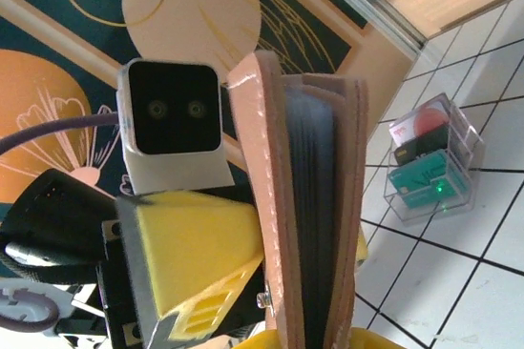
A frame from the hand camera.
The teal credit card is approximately 0.055m in width.
